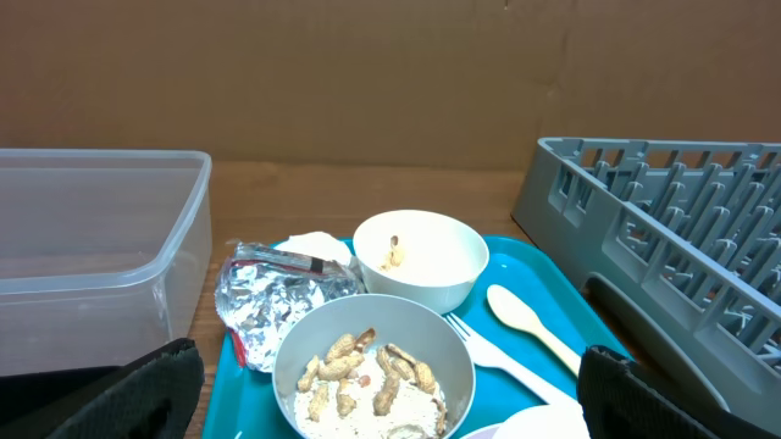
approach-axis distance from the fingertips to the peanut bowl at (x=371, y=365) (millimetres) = 133
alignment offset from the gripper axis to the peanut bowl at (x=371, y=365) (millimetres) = left: 13; down: 140
